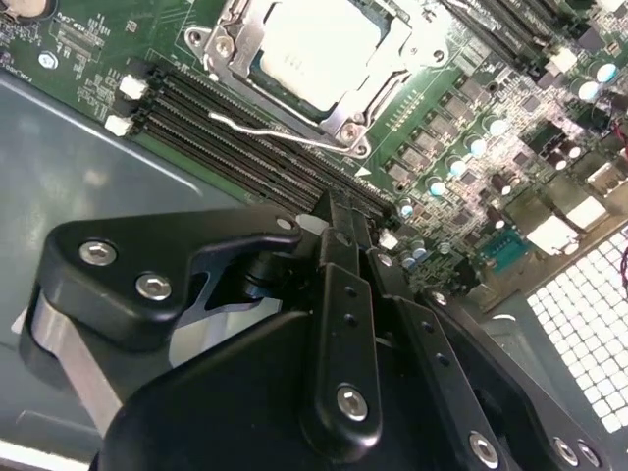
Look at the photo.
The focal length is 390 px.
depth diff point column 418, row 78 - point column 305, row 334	10.0 centimeters
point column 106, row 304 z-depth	6.5 centimeters
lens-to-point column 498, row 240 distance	23.2 centimeters
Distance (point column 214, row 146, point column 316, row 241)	10.5 centimeters
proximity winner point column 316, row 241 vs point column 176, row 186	point column 316, row 241
